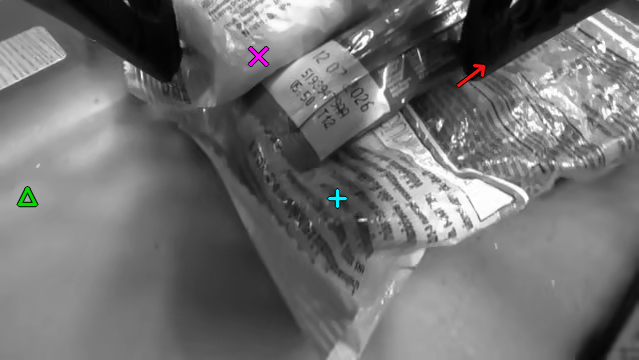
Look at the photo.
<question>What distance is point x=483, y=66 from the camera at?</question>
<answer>Maybe 8.2 cm.</answer>
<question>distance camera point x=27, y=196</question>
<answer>The depth is 11.1 cm.</answer>
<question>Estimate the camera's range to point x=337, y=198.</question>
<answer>It's 7.4 cm away.</answer>
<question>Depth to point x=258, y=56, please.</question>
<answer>8.7 cm, roughly.</answer>
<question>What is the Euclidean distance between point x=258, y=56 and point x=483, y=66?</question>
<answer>Estimated: 5.9 cm.</answer>
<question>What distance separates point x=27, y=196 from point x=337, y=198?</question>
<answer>Somewhere around 11.2 cm.</answer>
